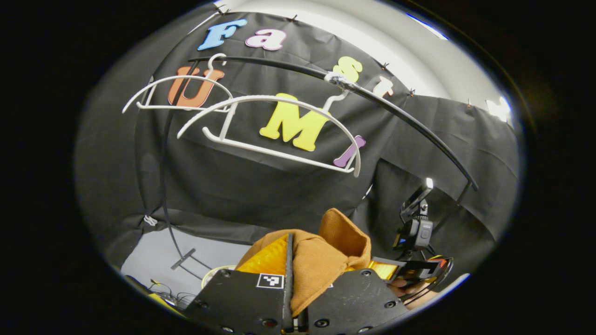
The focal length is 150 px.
What is the distance between the camera and pixel (243, 115)?
A) 408 mm
B) 681 mm
=> B
Is it pixel (348, 83) or pixel (193, 220) that's closer to the camera?
A) pixel (348, 83)
B) pixel (193, 220)
=> A
How far into the scene is pixel (279, 134), counting from the camera?
A) 769 mm
B) 1407 mm
C) 2576 mm
=> A
How far is pixel (314, 144) from where the picture was taken?
A) 218 mm
B) 433 mm
C) 110 mm
D) 858 mm
=> D
Pixel (408, 103) is how far from the camera?
A) 1708 mm
B) 806 mm
C) 179 mm
D) 380 mm
=> B
